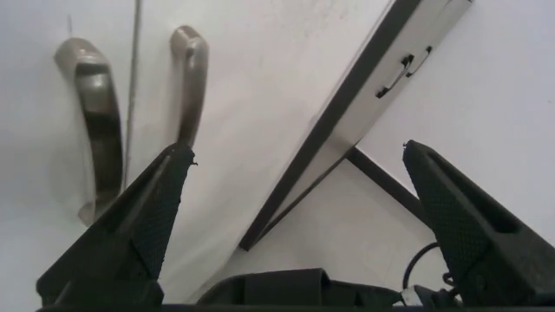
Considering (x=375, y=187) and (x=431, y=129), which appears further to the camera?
(x=375, y=187)

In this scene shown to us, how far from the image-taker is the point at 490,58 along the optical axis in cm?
93.1

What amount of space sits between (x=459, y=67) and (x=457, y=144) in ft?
0.980

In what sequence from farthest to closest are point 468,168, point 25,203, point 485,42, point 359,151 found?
point 359,151, point 468,168, point 485,42, point 25,203

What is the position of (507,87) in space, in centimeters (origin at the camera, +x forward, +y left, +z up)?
(94.2, -79.6, 25.1)

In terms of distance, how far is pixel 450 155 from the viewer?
1120mm

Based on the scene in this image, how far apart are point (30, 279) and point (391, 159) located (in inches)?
50.76

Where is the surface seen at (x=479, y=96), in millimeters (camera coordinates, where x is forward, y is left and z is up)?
(993, -737, 230)

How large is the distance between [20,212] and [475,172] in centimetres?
134.0

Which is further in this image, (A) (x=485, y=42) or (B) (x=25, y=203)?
(A) (x=485, y=42)

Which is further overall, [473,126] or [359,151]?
[359,151]

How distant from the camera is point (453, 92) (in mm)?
1027

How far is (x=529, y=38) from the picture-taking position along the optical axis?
34.02 inches

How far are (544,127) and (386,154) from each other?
536 mm

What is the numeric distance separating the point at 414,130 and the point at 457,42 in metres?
0.353

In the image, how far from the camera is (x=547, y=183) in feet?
3.264

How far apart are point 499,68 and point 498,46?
0.235 feet

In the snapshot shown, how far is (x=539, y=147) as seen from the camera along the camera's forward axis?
96.5cm

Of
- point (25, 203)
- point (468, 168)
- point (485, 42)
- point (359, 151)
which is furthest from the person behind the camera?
point (359, 151)

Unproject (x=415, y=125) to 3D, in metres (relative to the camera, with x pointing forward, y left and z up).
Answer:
(1.148, -0.580, 0.146)

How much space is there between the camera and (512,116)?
0.971 metres

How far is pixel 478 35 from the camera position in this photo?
3.024ft

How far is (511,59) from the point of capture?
0.907 m
